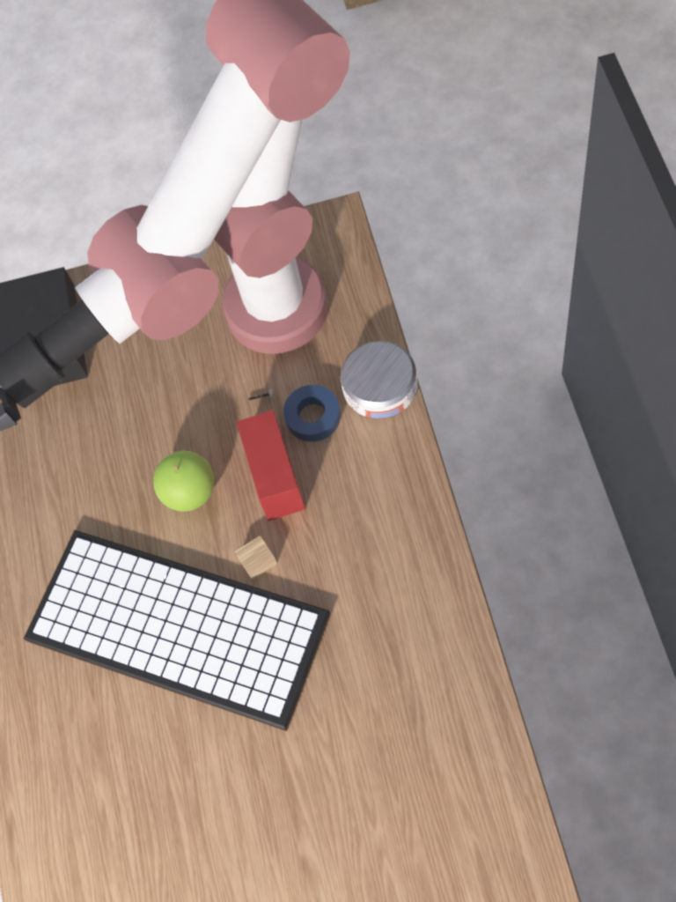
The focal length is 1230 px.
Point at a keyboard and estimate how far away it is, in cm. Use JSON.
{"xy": [180, 628], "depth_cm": 128.2}
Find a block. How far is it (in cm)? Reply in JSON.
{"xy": [256, 558], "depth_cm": 129.9}
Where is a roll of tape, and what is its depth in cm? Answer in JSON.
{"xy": [307, 399], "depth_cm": 138.3}
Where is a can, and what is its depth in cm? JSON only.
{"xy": [378, 379], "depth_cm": 136.0}
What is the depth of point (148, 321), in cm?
119.6
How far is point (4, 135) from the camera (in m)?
2.474
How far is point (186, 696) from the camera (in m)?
1.263
